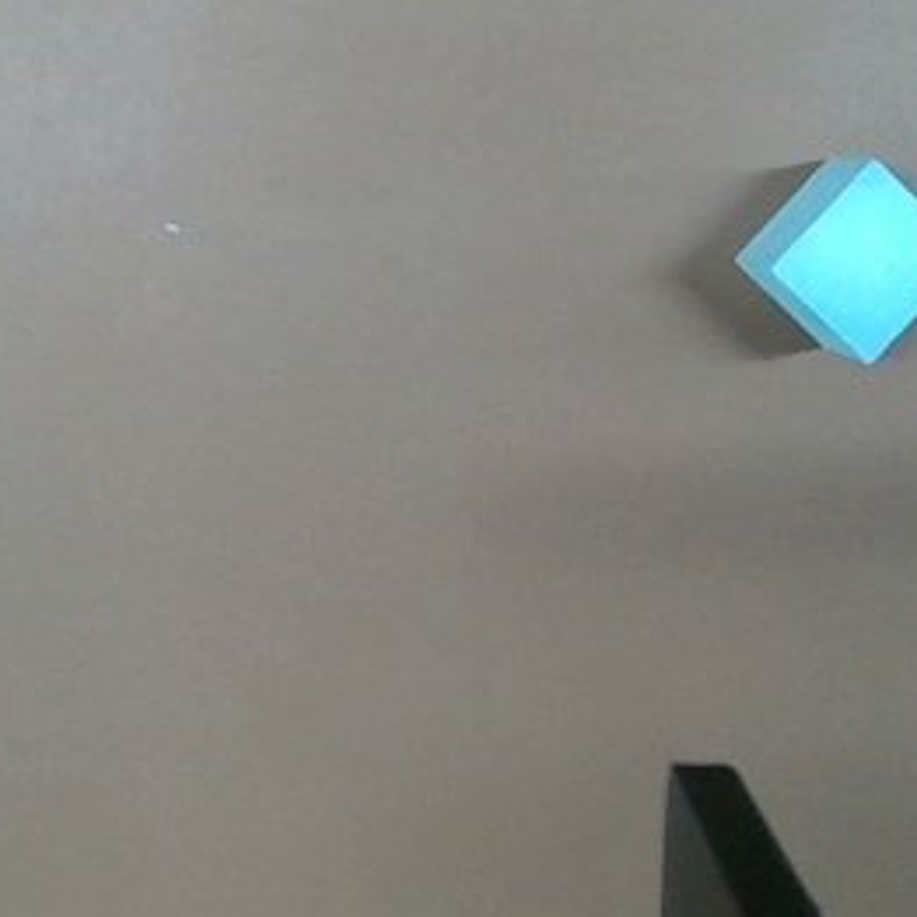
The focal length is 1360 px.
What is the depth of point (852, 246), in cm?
55.1
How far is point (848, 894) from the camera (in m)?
0.642
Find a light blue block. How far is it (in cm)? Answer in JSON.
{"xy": [859, 257], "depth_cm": 55.1}
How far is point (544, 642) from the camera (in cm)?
63.1
